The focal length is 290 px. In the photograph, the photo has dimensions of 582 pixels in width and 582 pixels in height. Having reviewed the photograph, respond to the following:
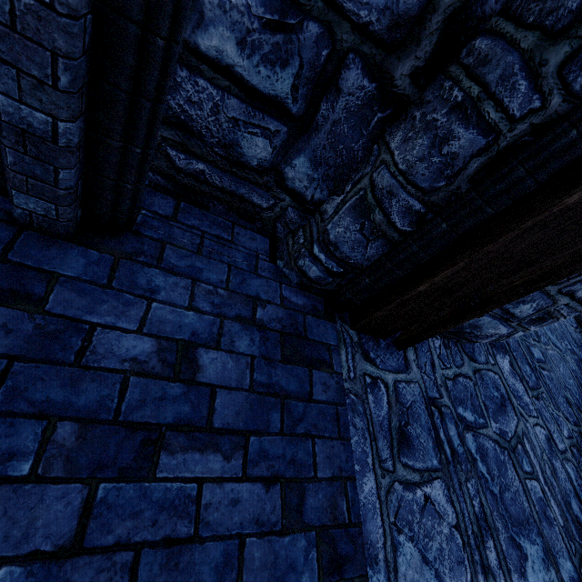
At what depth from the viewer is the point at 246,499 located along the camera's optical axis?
1225 mm

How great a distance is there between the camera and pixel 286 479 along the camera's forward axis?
1.35 m

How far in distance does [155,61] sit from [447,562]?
2653mm

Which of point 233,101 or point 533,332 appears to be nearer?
point 233,101

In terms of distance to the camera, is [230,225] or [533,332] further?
[533,332]

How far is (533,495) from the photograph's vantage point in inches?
91.7

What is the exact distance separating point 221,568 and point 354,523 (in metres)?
0.68

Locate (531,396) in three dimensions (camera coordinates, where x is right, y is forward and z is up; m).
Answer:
(2.66, 3.22, -1.17)

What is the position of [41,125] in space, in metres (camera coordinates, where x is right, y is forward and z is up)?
(-0.81, 0.94, 0.53)

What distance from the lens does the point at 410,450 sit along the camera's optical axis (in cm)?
185

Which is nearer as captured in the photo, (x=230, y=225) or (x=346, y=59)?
(x=346, y=59)

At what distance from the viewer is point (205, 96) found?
1.42 meters

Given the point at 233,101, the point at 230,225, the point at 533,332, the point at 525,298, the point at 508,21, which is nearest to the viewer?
the point at 508,21

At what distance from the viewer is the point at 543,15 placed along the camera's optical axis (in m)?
1.00

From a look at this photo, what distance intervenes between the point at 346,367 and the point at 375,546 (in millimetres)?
890

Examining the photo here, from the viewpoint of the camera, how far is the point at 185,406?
1275 mm

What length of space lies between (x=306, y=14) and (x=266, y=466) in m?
1.95

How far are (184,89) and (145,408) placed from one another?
147 centimetres

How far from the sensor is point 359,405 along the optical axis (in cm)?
181

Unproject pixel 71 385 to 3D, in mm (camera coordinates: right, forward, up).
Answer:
(-829, 1099, -355)

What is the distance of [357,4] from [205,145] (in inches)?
36.7

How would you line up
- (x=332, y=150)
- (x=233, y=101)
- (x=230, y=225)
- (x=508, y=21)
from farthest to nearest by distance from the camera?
(x=230, y=225) > (x=332, y=150) > (x=233, y=101) > (x=508, y=21)

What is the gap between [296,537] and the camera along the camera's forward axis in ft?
4.12
